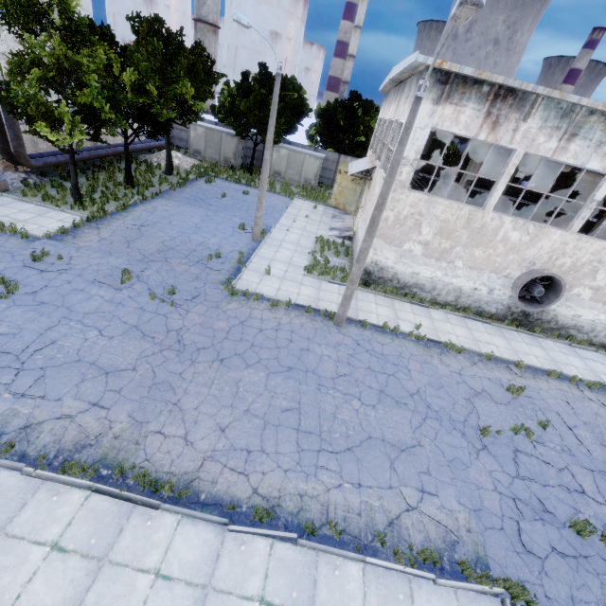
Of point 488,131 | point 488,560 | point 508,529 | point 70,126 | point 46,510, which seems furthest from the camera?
point 70,126

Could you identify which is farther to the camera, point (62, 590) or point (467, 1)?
point (467, 1)

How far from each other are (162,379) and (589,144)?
1850 centimetres

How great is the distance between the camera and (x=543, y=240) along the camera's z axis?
14578 mm

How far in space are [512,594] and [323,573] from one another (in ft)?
13.6

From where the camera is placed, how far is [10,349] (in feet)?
28.9

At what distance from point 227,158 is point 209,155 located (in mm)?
2026

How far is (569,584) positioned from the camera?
275 inches

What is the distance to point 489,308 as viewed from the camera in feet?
55.2

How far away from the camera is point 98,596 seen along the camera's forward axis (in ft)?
17.3

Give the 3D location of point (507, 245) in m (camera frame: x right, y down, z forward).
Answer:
(10.05, -2.82, 14.93)

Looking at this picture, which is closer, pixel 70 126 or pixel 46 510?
pixel 46 510

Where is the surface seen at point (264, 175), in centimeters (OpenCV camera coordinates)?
(-211, -702, 1670)

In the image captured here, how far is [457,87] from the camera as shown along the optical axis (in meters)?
12.0

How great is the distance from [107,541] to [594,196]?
20464 millimetres

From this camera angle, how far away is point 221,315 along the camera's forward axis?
1222 cm

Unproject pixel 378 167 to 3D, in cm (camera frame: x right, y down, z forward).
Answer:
(472, -853, 1902)

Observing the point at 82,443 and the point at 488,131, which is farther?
the point at 488,131

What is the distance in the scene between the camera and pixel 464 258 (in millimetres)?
15547

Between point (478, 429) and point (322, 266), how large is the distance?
1089cm

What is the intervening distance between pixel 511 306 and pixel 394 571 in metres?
14.9

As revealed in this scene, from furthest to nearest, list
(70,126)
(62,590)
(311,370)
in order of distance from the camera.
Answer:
1. (70,126)
2. (311,370)
3. (62,590)

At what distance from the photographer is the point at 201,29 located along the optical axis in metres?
65.6
